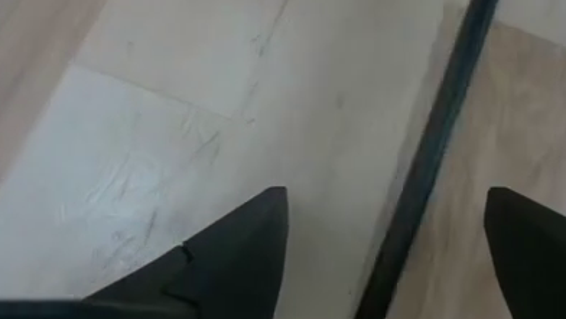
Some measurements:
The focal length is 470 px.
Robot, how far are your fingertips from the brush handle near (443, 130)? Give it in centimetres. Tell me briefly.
About 2.9 centimeters straight-line.
